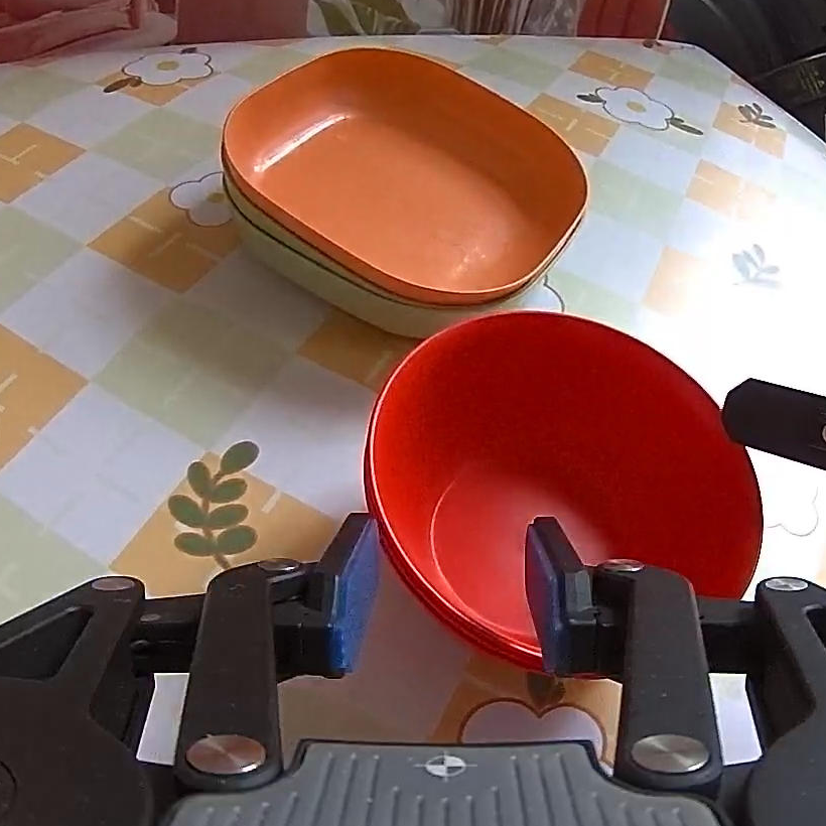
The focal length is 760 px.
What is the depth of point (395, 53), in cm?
36.1
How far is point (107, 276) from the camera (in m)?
0.300
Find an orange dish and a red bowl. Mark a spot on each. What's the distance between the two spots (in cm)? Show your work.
Orange dish: at (397, 165), depth: about 35.1 cm
Red bowl: at (509, 420), depth: about 23.0 cm
Difference across the image: about 11.8 cm
Depth difference = 35.1 - 23.0 = 12.1 cm
Distance = sqrt(difference across the image^2 + depth difference^2) = sqrt(11.8^2 + 12.1^2) = 16.9 cm
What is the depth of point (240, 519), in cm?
24.1
